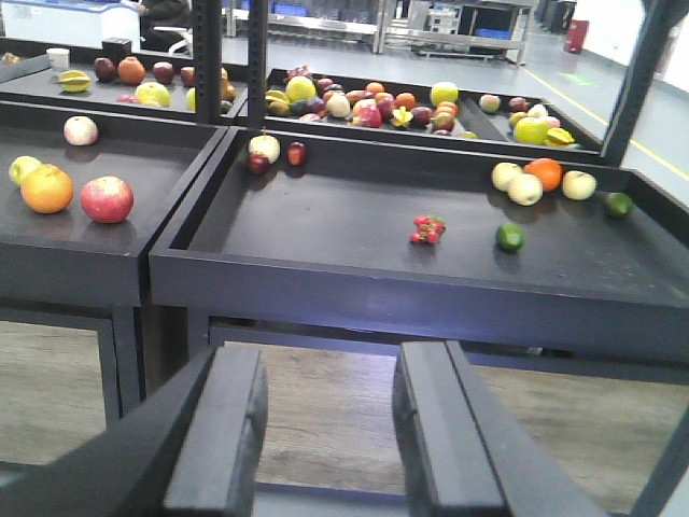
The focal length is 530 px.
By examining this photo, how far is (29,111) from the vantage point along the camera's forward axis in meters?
1.41

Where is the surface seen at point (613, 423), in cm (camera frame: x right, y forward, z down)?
(56.0, 106.0, 37.2)

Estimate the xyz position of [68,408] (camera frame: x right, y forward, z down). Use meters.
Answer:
(-0.511, 1.054, 0.340)

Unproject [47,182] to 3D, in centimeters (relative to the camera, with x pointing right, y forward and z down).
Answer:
(-52.8, 100.7, -9.9)

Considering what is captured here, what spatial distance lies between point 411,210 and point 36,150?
0.92m

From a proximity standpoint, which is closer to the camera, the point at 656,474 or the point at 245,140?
the point at 656,474

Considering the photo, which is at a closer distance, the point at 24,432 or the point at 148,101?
the point at 24,432

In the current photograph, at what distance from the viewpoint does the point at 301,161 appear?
1397 mm

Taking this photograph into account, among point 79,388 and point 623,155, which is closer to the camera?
point 79,388

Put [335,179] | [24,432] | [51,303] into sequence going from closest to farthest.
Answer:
[51,303], [24,432], [335,179]

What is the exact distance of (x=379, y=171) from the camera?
4.702ft

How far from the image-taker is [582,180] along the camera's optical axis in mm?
1354

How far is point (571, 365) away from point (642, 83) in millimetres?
813

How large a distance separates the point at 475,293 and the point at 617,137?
0.89m

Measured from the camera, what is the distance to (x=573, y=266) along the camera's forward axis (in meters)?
1.07

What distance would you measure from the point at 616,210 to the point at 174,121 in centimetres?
113.3

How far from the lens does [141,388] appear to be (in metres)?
1.02

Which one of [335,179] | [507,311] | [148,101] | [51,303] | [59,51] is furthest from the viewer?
[59,51]

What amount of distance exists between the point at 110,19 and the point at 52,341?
7.626 ft

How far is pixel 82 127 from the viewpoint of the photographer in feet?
4.41

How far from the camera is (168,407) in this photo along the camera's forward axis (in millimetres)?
89

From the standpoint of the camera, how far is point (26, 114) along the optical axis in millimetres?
1417

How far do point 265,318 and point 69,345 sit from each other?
0.38 metres
